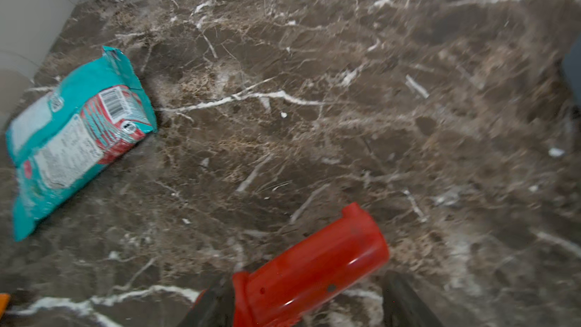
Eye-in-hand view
Q: Sideways move to line up with the teal snack packet at [78, 138], please.
A. 21.6 cm to the right
B. 21.6 cm to the left
A: B
Q: Within 1.4 cm, is the end effector aimed at the loose red flashlight at [319, 263]?
A. No
B. Yes
A: A
Q: how far away is the teal snack packet at [78, 138] from the camera in this shot
A. 12.7 cm
B. 39.1 cm
C. 22.3 cm
A: C
Q: how far in front of the tool tip is the loose red flashlight at [319, 263], along the approach
A. 1.1 cm
B. 3.5 cm
C. 2.0 cm
D. 0.7 cm
A: B
